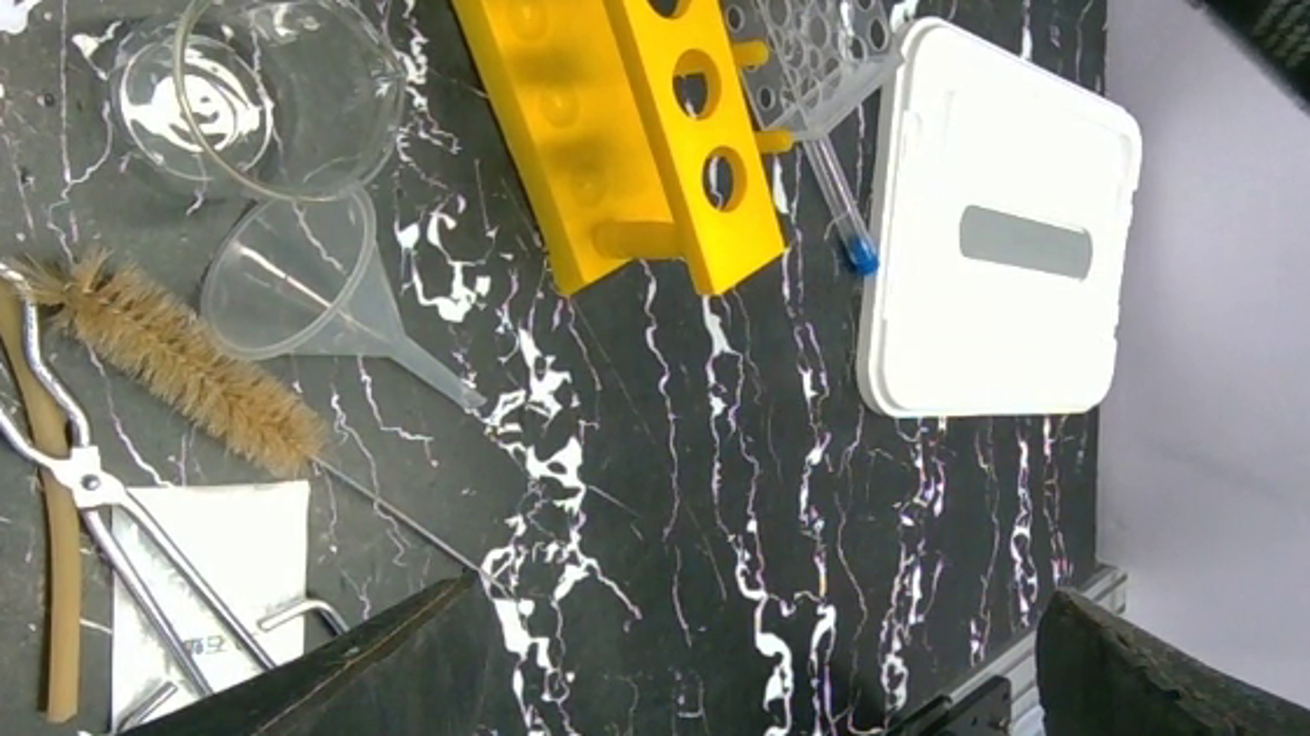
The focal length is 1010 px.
Operator: The brush at x=117, y=311: how wide? Answer in a sentence.
Robot: Edge to edge, the brush at x=117, y=311 spans 24 millimeters.
Operator: Camera-wise, the funnel at x=297, y=288 or the brush at x=117, y=311, which is closer? Answer in a sentence.
Robot: In this photo, of the funnel at x=297, y=288 and the brush at x=117, y=311, the one closer to the camera is the brush.
